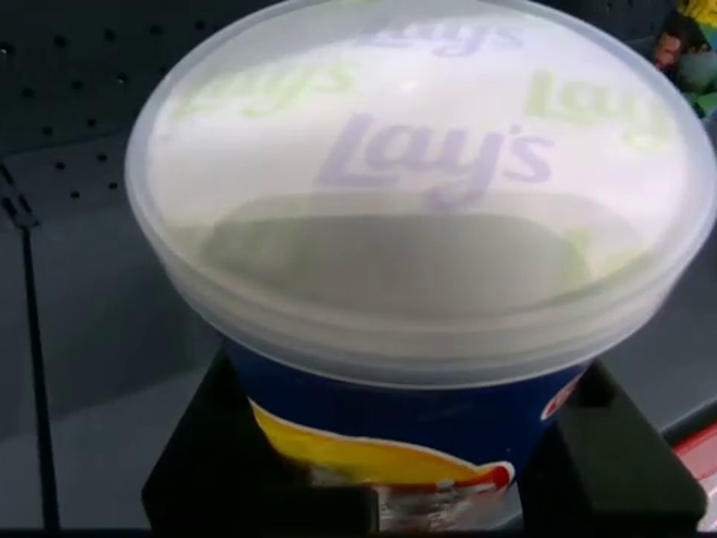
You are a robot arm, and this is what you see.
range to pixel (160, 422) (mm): 248
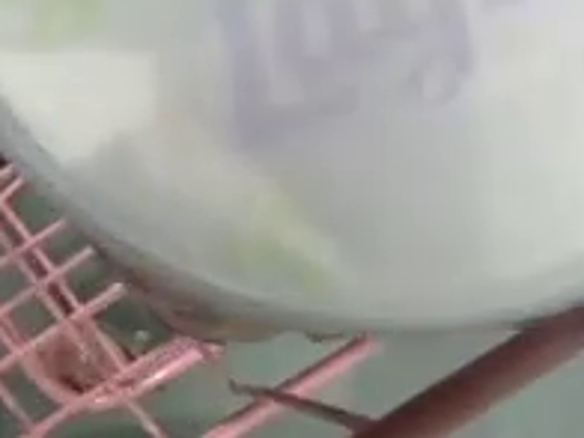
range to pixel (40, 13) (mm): 69
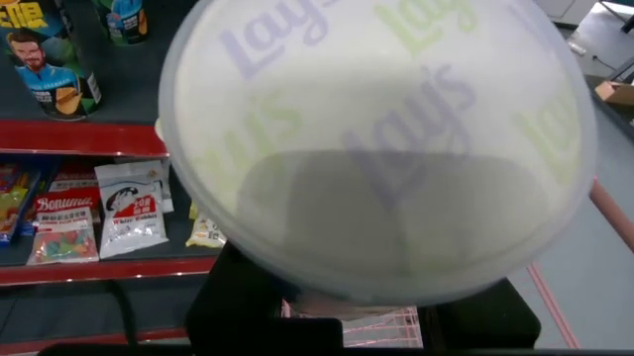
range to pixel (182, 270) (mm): 760
